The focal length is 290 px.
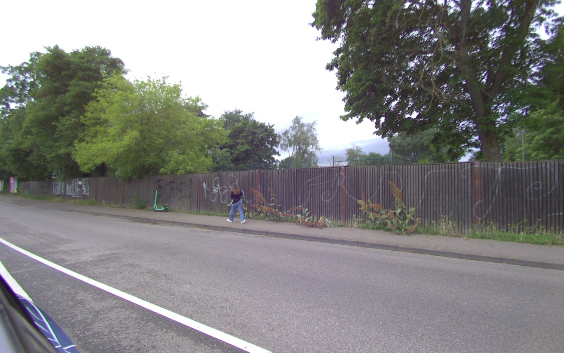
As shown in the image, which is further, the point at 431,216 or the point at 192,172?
the point at 192,172

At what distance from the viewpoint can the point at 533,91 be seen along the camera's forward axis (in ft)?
39.4

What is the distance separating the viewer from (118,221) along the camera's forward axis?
13.5m

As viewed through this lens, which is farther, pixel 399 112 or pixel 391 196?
pixel 399 112

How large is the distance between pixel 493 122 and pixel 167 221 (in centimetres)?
1691

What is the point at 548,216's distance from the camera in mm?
7283

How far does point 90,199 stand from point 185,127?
36.7 feet

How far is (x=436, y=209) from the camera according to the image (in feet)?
28.7

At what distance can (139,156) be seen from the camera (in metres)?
17.1

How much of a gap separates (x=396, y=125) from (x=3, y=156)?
35098mm

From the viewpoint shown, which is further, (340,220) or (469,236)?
(340,220)

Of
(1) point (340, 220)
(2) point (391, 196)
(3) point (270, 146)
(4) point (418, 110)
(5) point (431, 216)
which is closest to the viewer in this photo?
(5) point (431, 216)

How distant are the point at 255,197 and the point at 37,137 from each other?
21.2 meters

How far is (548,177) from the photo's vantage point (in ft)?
23.6

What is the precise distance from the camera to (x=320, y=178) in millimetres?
11050

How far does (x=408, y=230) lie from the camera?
871 cm

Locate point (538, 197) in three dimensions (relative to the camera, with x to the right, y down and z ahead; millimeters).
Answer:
(6561, 548, 7364)

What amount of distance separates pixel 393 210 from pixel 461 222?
196cm

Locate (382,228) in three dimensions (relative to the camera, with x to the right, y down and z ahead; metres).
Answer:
(3.35, 1.64, 9.35)

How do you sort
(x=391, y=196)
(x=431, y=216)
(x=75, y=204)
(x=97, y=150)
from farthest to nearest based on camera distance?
(x=75, y=204) > (x=97, y=150) > (x=391, y=196) > (x=431, y=216)

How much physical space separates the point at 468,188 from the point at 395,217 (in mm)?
2140

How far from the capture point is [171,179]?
54.8 ft

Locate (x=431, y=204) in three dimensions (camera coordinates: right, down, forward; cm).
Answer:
(467, 85, 888)
